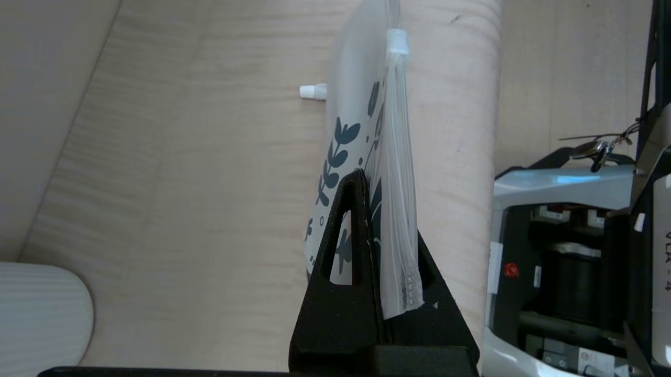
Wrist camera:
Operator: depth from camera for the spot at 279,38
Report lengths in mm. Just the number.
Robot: 294
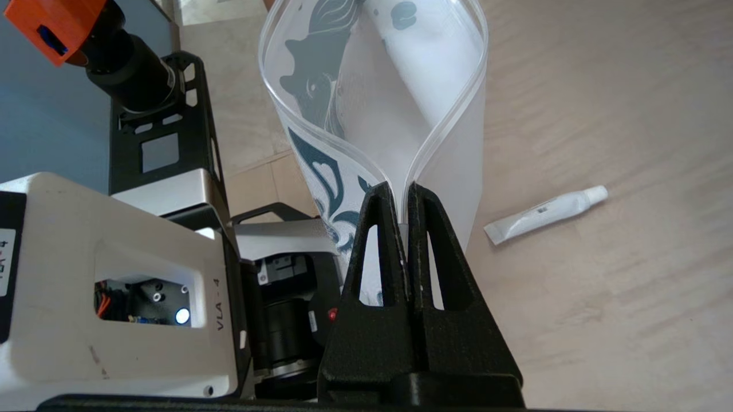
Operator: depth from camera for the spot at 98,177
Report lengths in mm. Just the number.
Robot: 1083
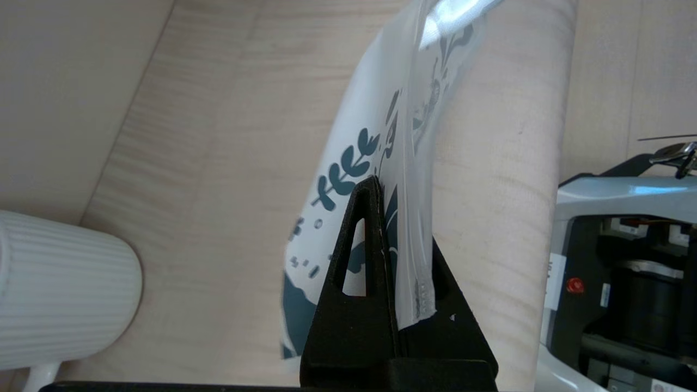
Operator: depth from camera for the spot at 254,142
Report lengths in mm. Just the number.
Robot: 282
